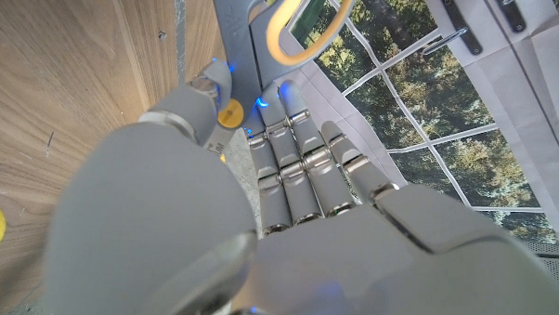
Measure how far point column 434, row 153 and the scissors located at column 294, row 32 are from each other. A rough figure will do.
42 cm
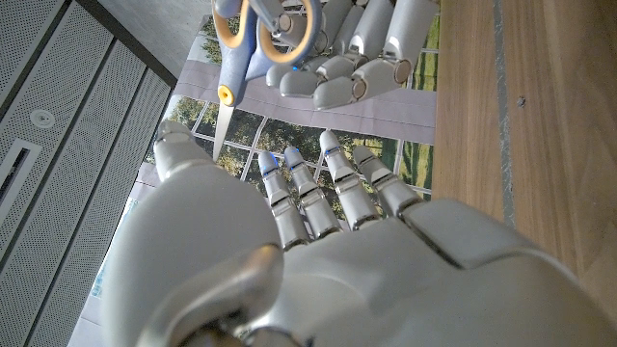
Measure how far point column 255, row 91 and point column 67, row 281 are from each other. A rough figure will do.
135 cm
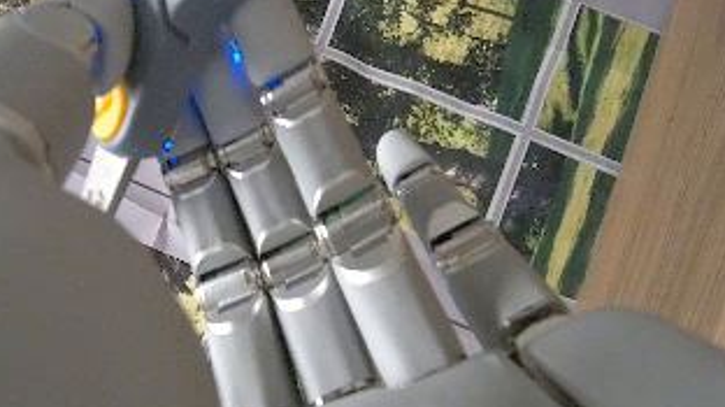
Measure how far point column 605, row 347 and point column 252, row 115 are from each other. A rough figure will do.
8 cm
